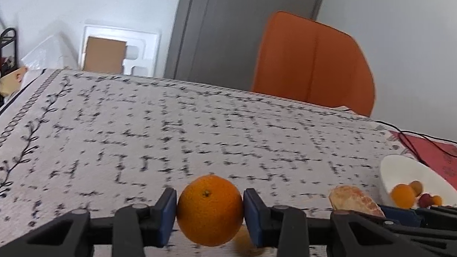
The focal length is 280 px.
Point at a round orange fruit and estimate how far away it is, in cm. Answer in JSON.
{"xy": [211, 203], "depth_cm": 13.1}
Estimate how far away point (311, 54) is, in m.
0.78
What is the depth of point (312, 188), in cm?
29.6
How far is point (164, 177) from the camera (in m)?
0.26
